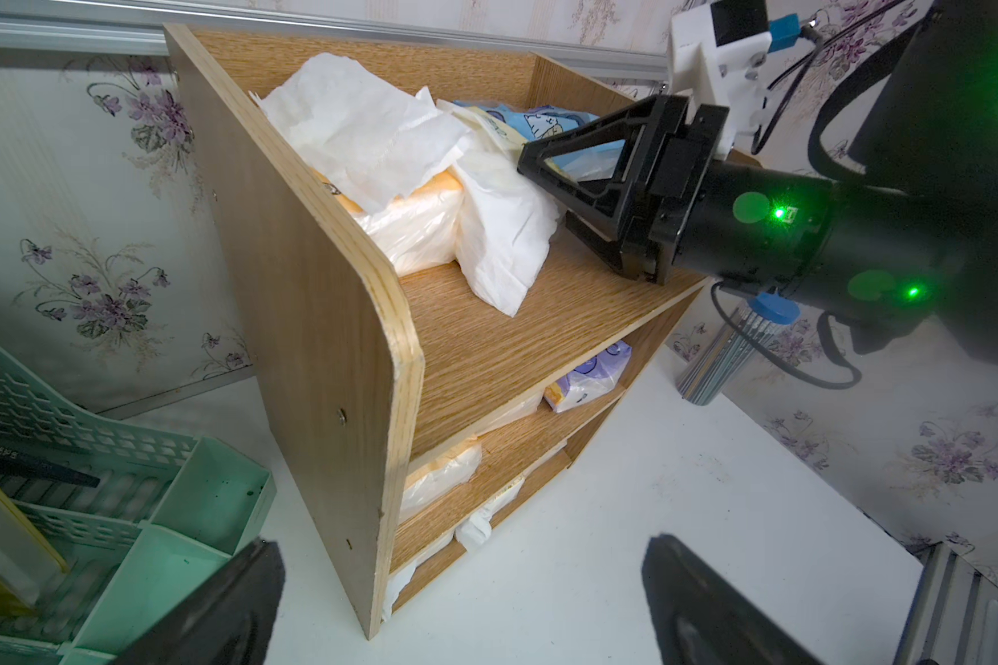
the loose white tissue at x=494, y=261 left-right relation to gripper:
right
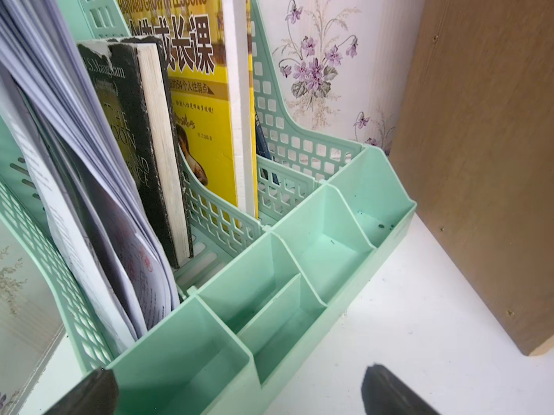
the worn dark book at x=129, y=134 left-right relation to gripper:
left
